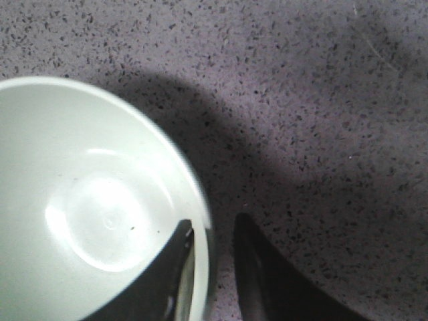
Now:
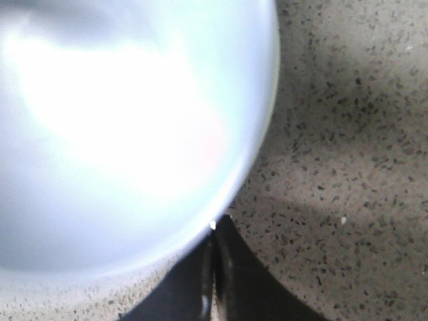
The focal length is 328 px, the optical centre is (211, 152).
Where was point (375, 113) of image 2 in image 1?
[302, 245]
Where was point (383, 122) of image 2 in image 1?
[308, 253]
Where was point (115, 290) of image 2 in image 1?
out of view
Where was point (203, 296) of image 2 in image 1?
on the gripper
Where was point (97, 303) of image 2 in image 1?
out of view
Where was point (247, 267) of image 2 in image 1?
on the gripper
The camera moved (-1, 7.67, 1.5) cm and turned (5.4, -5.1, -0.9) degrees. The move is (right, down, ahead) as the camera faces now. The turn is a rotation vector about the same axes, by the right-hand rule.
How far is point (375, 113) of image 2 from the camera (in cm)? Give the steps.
Same point in image 1: (302, 245)
Lens distortion: small
With the camera's turn undone = (302, 245) rotated by (-5.4, 5.1, 0.9) degrees = (336, 285)
Parallax in y = 285 - 113 = 172 px
Pixels from centre = 285 - 152 = 133 px
Depth = (focal length * move down - pixels from centre * move ahead) / parallax = (328 * 7.67 - 133 * 1.5) / 172 = (2515.76 - 199.5) / 172 = 2316.26 / 172 = 13.5 cm
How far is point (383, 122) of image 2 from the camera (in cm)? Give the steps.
Same point in image 1: (308, 253)
Lens distortion: small
With the camera's turn undone = (308, 253) rotated by (-5.4, 5.1, 0.9) degrees = (343, 294)
Parallax in y = 294 - 122 = 172 px
Pixels from centre = 294 - 152 = 142 px
Depth = (focal length * move down - pixels from centre * move ahead) / parallax = (328 * 7.67 - 142 * 1.5) / 172 = (2515.76 - 213) / 172 = 2302.76 / 172 = 13.4 cm
